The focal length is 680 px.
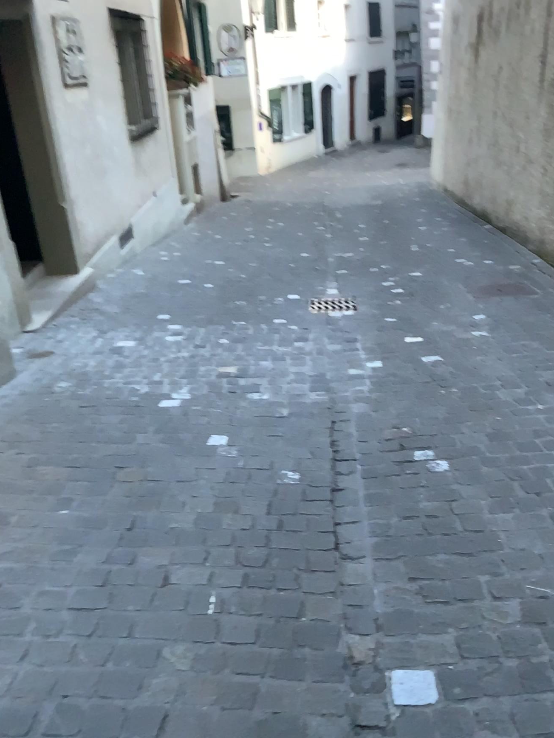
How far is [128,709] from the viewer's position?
5.15ft

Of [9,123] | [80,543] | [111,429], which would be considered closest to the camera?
[80,543]

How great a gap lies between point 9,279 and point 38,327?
0.95m

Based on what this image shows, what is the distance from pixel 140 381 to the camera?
3.71 meters

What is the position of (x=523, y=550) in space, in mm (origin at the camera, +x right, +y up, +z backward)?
(750, -553, -2081)

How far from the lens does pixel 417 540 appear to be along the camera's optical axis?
2.18 m

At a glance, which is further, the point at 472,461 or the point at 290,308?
the point at 290,308

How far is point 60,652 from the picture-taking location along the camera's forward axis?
1761 mm

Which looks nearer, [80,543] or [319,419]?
[80,543]

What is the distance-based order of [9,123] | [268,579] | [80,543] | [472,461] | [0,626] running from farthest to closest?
1. [9,123]
2. [472,461]
3. [80,543]
4. [268,579]
5. [0,626]

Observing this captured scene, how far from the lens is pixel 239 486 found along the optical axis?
259 centimetres

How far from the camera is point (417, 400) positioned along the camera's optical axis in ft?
10.8

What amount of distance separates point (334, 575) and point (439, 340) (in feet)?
7.95

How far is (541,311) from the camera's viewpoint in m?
4.85

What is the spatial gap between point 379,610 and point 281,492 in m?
0.74

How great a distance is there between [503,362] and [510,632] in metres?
2.25

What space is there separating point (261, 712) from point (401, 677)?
13.8 inches

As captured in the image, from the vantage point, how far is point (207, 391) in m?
3.54

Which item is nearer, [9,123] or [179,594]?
[179,594]

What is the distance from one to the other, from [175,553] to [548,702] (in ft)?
3.73

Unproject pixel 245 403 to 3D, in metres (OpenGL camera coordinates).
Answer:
(-0.15, -0.17, -3.36)

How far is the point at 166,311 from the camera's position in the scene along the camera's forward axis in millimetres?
4814

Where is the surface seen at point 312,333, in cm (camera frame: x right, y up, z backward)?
(23, 23, -432)
